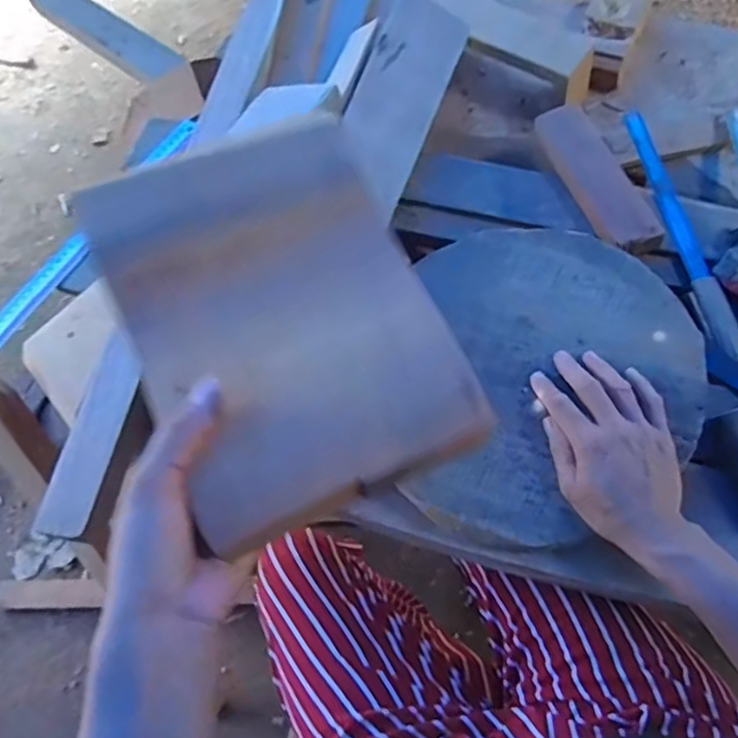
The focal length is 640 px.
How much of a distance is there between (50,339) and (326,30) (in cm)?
46.1

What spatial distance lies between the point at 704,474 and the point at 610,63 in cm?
48.6

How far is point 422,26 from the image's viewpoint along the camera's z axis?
0.708 m

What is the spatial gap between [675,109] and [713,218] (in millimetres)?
186

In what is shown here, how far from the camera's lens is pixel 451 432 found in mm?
347

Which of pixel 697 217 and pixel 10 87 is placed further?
pixel 10 87

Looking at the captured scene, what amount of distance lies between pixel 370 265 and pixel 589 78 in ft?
1.730

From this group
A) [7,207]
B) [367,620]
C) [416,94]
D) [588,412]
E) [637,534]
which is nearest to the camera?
[637,534]

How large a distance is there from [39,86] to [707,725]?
2137 millimetres

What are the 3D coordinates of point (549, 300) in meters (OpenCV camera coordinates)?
(0.164, -0.058, 0.563)

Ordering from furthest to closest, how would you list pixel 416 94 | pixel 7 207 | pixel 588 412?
pixel 7 207, pixel 416 94, pixel 588 412

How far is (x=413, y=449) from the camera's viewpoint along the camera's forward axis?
1.137ft

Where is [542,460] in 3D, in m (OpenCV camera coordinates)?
(0.143, 0.076, 0.503)

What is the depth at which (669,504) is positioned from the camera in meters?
0.443

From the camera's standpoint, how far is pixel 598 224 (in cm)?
62.6

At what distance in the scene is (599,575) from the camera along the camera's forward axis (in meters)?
0.480

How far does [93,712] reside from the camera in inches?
11.39

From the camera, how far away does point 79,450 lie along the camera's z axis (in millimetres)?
566

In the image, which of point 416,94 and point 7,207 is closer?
point 416,94

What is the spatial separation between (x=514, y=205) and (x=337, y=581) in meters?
0.423

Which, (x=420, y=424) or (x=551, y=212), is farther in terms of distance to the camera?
(x=551, y=212)

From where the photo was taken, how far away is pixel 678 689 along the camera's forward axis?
475mm

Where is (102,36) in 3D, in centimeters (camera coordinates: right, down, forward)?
(-32.9, -41.6, 90.8)
